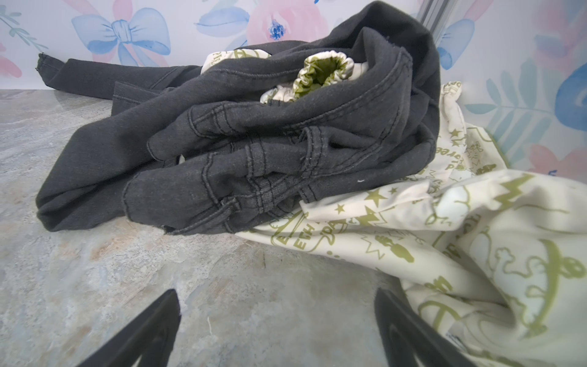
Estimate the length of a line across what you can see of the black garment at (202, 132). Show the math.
True span ≈ 38.6 cm
Edge pixels: (60, 155), (438, 95)
Span in pixels = √((438 - 60)² + (155 - 95)²) = 383 px
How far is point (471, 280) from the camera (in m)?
0.126
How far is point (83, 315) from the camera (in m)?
0.152
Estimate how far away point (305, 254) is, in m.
0.189
